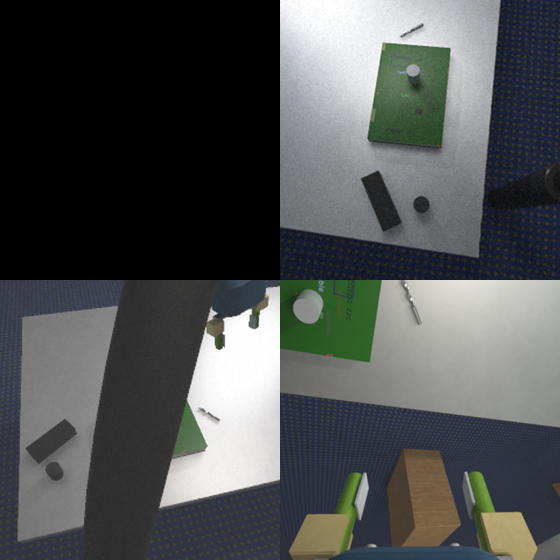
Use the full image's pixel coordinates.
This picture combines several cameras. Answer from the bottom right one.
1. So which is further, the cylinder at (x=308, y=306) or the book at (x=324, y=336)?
book
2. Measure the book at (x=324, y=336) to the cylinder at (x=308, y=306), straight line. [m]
0.07
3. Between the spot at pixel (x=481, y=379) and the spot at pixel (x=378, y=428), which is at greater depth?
spot at pixel (x=378, y=428)
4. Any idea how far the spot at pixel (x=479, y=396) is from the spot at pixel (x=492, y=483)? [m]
2.04
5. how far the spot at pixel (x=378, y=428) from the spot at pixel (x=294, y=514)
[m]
1.35
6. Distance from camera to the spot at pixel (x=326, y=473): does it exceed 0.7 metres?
Yep.
